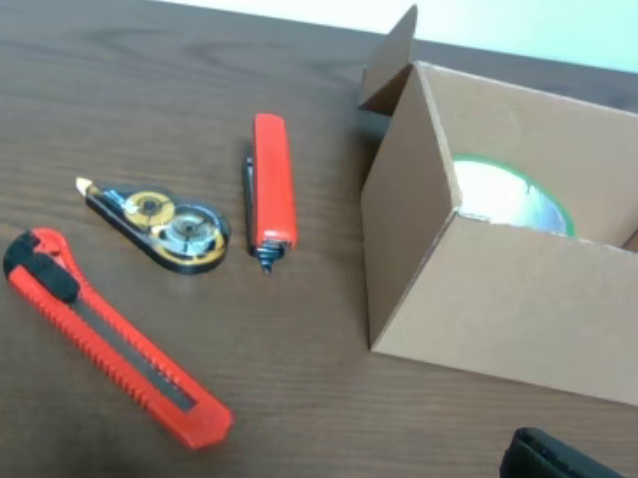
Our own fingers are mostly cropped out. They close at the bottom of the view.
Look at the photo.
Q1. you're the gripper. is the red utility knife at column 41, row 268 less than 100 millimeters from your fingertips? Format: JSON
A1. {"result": false}

